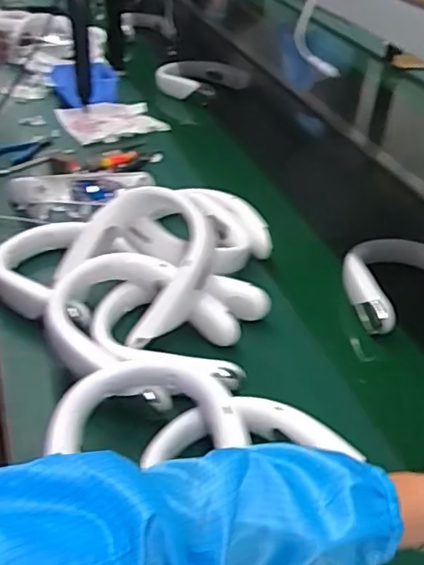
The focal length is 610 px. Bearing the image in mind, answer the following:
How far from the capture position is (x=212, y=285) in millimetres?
818

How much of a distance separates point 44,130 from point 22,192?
29.2 cm

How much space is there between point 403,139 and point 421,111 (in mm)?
121

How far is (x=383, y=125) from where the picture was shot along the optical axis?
6.657 ft

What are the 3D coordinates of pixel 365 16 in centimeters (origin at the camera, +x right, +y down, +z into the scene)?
(47.8, -83.0, 186.9)

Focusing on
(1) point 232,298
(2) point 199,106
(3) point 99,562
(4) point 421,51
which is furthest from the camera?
(4) point 421,51

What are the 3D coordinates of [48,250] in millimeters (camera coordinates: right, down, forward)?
(-232, -46, 893)

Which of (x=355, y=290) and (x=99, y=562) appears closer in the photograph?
(x=99, y=562)

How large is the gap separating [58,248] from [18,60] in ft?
2.25

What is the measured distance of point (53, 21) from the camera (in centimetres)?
147.0

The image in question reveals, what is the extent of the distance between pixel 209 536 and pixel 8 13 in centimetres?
140.6

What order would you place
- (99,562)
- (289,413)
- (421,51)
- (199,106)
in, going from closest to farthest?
(99,562) < (289,413) < (199,106) < (421,51)

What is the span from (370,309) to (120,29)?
1233 millimetres

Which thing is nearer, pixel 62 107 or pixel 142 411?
pixel 142 411

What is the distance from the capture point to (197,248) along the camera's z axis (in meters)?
0.75

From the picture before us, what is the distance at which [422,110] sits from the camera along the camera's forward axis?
1901 mm

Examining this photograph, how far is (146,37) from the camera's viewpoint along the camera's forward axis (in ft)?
6.06

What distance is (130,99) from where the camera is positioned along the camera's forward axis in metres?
1.39

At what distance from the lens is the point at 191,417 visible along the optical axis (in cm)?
64.7

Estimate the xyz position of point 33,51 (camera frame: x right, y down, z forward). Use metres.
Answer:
(-0.396, -0.517, 1.403)

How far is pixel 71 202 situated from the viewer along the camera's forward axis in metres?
0.97

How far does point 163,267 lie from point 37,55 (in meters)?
0.85

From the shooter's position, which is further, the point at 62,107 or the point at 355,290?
the point at 62,107
